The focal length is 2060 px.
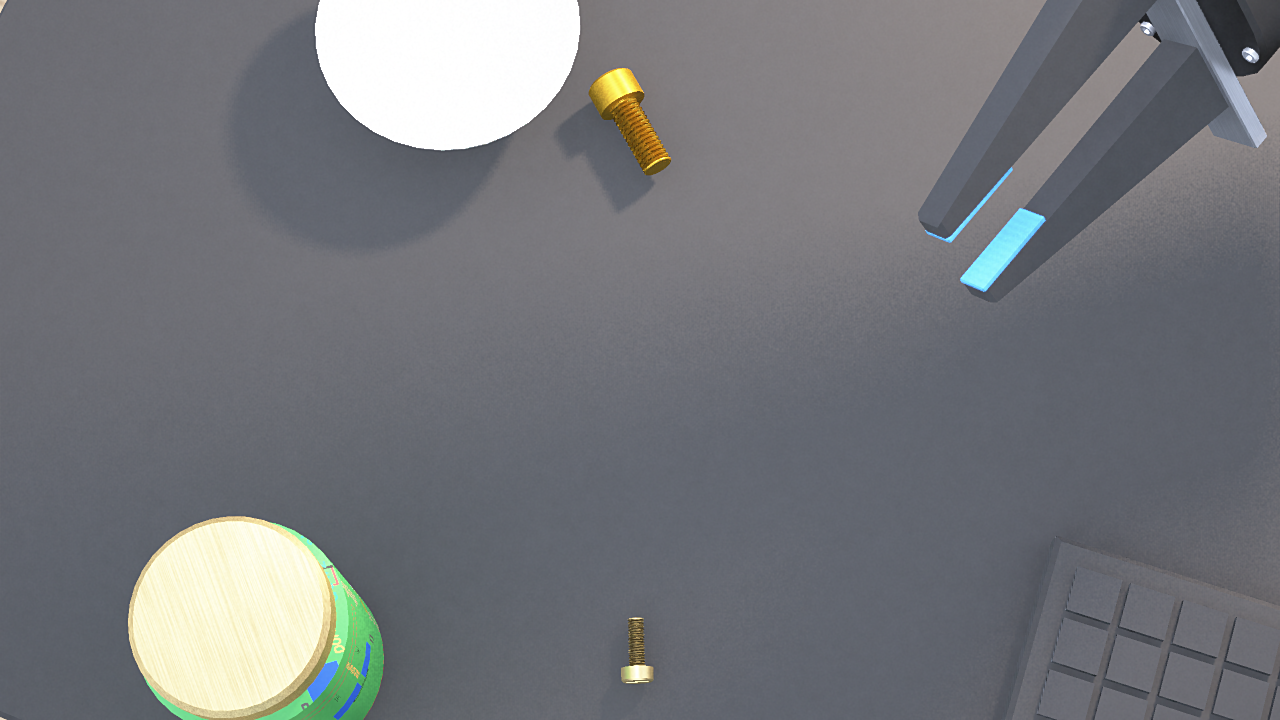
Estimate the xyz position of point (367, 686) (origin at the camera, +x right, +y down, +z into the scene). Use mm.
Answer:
(-93, 111, 701)

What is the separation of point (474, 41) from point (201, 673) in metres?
0.29

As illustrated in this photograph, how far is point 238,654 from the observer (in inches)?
24.60

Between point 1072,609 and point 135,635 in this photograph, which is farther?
point 1072,609

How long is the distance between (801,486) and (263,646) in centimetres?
21.7

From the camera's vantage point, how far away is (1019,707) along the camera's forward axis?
0.71 meters

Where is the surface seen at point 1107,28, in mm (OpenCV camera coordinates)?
(130, -93, 574)

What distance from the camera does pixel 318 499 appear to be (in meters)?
0.75

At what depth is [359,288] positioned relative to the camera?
773 millimetres

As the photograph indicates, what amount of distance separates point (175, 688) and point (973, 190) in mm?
280

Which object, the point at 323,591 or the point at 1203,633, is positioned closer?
the point at 323,591

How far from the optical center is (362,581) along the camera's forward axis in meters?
0.74

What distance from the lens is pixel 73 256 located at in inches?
30.65

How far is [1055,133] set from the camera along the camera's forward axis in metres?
0.79

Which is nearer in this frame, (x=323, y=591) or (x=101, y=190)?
(x=323, y=591)

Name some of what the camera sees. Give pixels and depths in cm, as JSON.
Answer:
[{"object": "bolt", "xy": [636, 656], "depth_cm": 72.4}]

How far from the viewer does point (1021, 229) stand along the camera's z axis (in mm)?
588

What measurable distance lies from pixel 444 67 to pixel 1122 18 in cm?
30.3
